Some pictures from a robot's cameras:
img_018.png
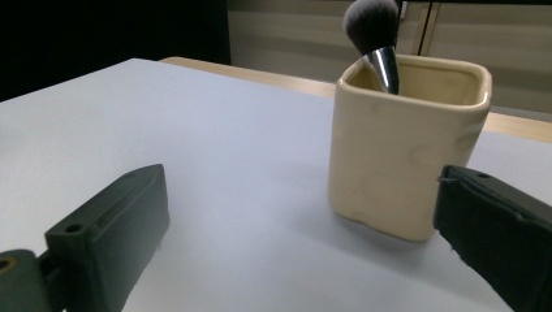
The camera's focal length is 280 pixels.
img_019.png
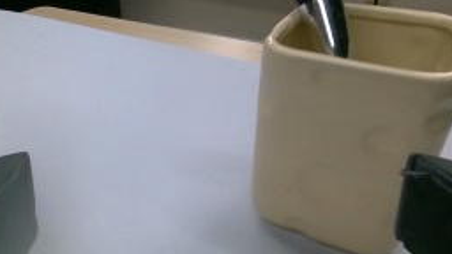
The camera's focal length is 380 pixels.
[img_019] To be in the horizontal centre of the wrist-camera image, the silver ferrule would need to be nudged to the left.
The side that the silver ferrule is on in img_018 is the right.
